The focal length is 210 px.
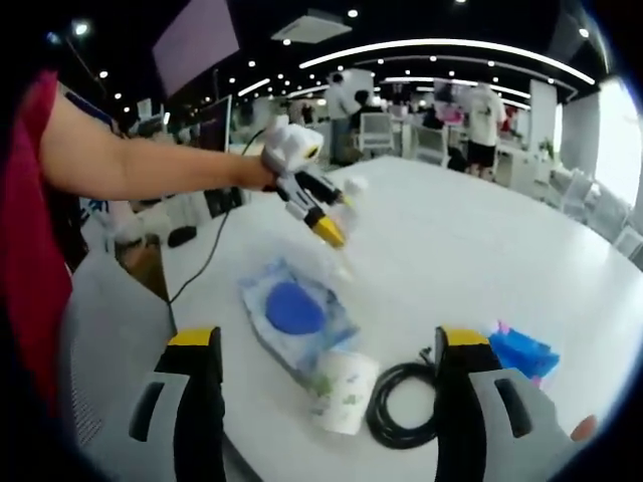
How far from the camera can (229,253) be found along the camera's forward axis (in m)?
0.454

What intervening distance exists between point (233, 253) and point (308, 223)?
24.8cm

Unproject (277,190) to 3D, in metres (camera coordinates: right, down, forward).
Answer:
(-0.070, -0.069, 0.302)

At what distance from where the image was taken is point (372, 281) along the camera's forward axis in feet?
1.161

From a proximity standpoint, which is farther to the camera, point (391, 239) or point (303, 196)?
point (391, 239)

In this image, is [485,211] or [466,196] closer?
[485,211]

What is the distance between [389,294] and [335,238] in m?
0.129

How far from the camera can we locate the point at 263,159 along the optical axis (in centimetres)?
29.0

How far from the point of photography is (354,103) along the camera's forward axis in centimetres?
303.5

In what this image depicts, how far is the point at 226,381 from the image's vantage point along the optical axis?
8.26 inches

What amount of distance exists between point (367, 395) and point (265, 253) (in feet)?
1.153

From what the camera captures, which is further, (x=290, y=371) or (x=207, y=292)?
(x=207, y=292)

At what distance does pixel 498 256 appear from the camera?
36.0 cm

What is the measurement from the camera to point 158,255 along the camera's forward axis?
61.9 cm

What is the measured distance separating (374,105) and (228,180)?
117.82 inches

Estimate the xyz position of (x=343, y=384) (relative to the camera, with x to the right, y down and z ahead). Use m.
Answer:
(0.016, 0.135, 0.162)

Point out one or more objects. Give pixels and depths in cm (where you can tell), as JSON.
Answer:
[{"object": "wipes pack", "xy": [296, 311], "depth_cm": 29.8}, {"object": "bottle", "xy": [352, 193]}]

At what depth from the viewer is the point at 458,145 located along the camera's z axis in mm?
2087
